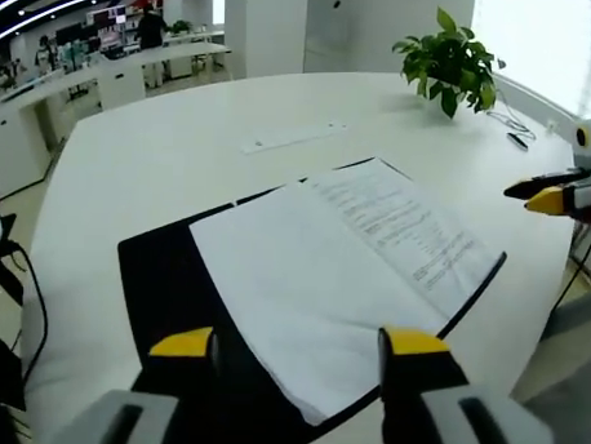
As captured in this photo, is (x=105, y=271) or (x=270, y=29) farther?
(x=270, y=29)

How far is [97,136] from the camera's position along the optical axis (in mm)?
590

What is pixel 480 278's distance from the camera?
0.294 metres

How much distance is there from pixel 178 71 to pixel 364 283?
507.8cm

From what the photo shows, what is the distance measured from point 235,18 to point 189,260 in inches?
116.17

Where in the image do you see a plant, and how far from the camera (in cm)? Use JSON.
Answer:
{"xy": [449, 58], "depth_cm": 67.3}

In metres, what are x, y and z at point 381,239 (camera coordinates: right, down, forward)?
(0.113, 0.024, 0.347)

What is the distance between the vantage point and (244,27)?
2.191 meters

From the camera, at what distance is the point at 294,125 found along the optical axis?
0.625 metres

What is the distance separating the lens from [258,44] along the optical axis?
2.367 meters

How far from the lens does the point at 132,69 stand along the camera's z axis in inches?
63.53

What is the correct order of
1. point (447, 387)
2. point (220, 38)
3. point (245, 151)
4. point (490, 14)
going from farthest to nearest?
point (220, 38) > point (490, 14) > point (245, 151) > point (447, 387)

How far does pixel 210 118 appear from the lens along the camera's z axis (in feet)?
2.150

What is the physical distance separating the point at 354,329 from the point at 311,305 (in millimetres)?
52

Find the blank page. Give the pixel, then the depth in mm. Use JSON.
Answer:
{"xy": [294, 287], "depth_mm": 294}

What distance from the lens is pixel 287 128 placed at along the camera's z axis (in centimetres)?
61.3

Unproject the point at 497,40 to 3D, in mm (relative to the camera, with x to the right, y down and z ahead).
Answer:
(1753, -1534, 1450)

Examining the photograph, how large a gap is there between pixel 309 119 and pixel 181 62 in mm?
4629

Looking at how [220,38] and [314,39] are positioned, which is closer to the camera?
[314,39]
